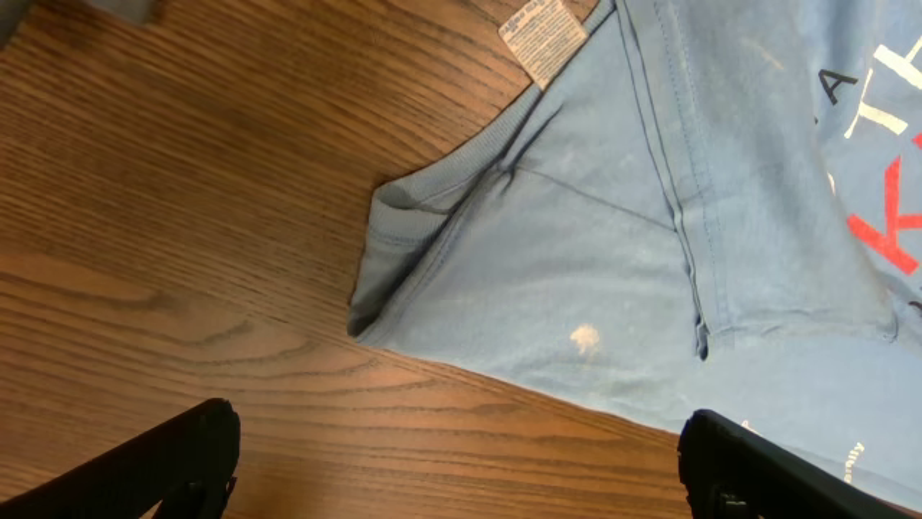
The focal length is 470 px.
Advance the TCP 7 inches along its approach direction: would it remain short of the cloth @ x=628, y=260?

no

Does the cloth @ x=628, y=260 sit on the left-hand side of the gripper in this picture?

no

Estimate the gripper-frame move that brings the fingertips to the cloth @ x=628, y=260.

right by 3.1 inches, down by 0.9 inches and forward by 5.0 inches

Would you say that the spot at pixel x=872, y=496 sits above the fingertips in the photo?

no

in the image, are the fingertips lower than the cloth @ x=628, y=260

yes

